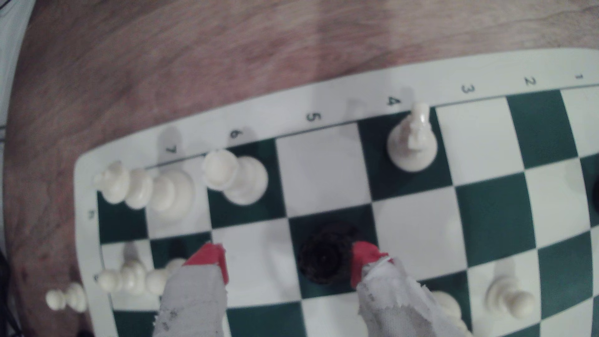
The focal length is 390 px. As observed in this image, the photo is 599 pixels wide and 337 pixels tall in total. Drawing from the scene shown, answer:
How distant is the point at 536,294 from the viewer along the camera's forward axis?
0.477 ft

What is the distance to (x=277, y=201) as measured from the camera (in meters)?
0.172

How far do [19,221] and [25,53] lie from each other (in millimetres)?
161

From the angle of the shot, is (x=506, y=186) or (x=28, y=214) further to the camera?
(x=28, y=214)

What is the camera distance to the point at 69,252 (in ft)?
0.613

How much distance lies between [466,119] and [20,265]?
309 mm

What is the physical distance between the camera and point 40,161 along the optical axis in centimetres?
20.3

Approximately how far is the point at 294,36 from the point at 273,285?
12.2cm

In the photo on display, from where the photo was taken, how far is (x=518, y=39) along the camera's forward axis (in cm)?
16.7

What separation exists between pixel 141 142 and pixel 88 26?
0.410 ft

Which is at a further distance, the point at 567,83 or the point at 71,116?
the point at 71,116

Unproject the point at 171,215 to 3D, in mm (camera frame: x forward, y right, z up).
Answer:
(170, -67, -18)

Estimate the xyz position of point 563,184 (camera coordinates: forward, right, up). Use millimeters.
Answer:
(151, 122, -4)

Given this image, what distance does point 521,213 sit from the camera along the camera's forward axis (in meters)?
0.153

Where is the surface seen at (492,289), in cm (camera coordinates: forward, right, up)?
(14.8, 7.9, -5.1)

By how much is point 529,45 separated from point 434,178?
0.096 meters

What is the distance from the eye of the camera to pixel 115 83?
200 mm

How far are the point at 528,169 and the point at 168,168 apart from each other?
0.580 ft

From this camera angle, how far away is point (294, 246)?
16.7 centimetres

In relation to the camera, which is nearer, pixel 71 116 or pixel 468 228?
pixel 468 228

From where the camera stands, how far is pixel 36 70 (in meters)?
0.222
